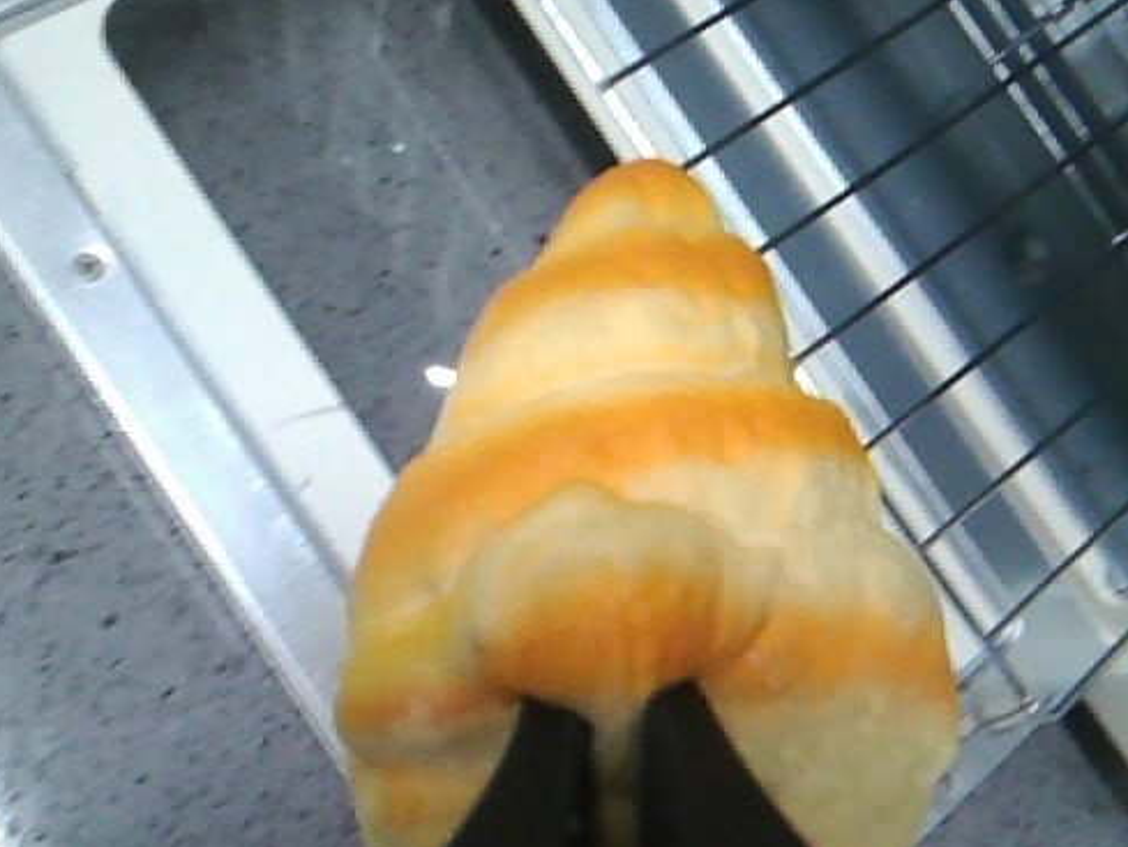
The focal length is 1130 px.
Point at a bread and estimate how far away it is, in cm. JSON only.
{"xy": [630, 513], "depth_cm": 11.6}
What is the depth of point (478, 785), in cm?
11.4
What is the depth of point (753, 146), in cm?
28.1
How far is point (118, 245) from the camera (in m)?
0.231
